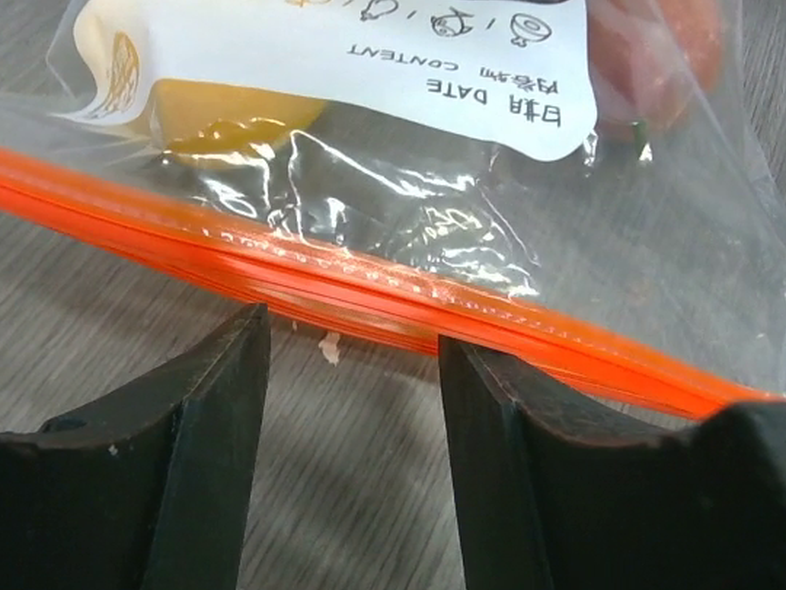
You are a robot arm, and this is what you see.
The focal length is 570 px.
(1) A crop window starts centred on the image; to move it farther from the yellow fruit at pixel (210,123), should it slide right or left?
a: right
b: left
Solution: a: right
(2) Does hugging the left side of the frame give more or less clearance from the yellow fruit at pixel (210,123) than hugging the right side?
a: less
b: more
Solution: a: less
